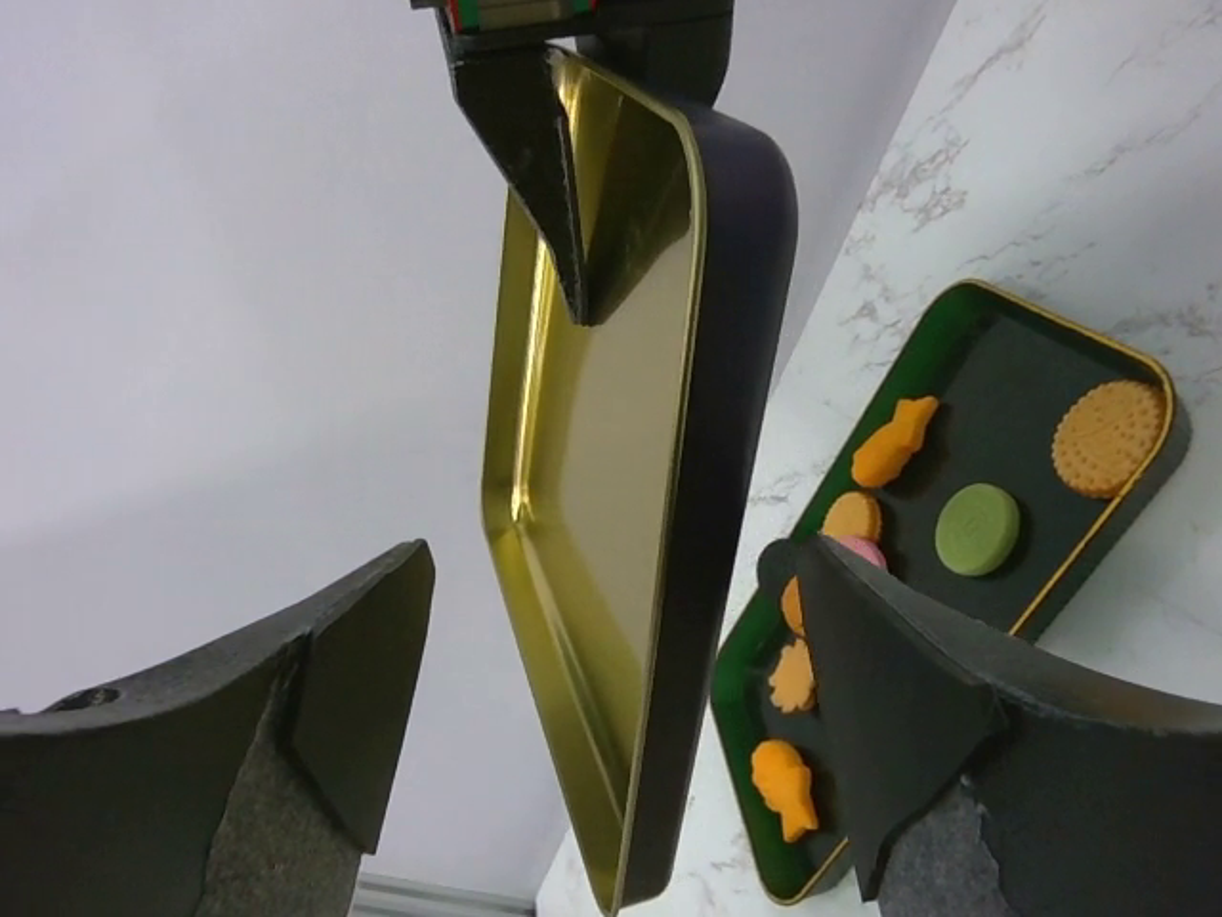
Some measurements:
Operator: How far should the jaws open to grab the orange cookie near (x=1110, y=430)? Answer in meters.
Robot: 0.048
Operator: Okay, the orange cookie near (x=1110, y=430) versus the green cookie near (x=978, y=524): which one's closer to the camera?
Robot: orange cookie
